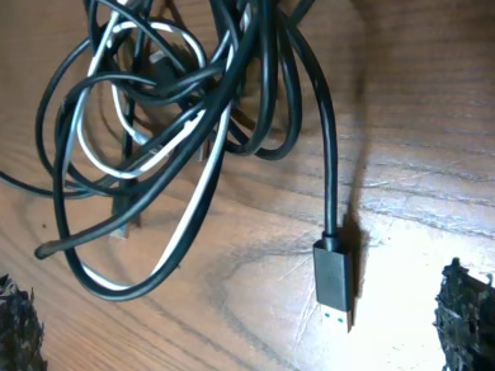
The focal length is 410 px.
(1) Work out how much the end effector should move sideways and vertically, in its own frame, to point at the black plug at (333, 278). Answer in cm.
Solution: It's 4 cm right and 4 cm down in the gripper's frame.
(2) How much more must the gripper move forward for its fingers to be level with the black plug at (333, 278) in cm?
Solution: Around 6 cm to go.
